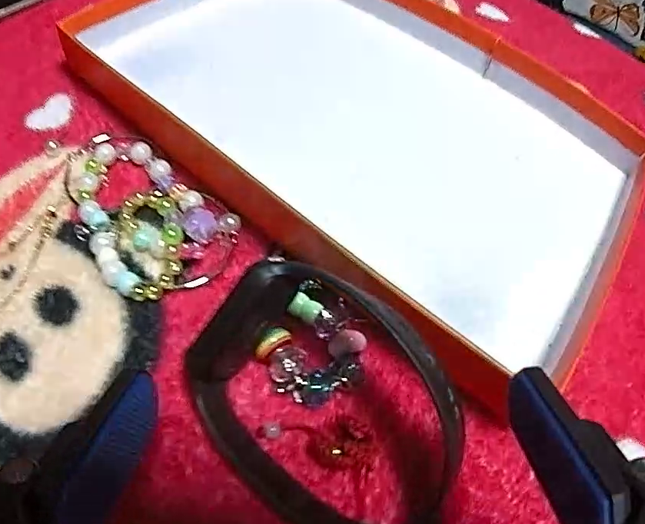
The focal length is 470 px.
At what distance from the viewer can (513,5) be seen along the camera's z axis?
0.36 meters

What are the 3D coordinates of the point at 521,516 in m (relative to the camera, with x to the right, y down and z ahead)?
(0.069, 0.091, 0.139)

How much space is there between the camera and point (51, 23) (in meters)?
0.27

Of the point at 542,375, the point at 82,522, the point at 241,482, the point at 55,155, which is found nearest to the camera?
the point at 82,522

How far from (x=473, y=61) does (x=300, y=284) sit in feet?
0.70

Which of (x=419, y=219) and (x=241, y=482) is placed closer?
(x=241, y=482)

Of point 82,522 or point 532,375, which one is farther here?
point 532,375

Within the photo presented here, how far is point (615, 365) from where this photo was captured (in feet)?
0.58

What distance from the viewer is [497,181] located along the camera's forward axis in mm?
222

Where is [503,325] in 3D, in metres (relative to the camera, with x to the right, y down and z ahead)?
(0.072, 0.026, 0.179)

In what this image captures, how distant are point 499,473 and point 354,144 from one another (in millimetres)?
159

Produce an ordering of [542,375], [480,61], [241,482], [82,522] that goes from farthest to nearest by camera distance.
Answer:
[480,61] → [241,482] → [542,375] → [82,522]

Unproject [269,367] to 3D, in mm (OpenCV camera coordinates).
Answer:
(-19, 37, 161)

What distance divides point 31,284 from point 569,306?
22.5 cm

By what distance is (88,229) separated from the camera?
17.8cm

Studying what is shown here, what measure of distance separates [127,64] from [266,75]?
3.31 inches

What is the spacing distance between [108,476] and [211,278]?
0.329 ft

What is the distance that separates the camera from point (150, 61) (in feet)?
0.80

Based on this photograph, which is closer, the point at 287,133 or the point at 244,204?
the point at 244,204

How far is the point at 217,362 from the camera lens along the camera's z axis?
139mm

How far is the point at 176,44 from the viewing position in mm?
256

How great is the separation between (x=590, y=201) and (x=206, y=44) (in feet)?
0.79

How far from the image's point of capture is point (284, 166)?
0.687ft
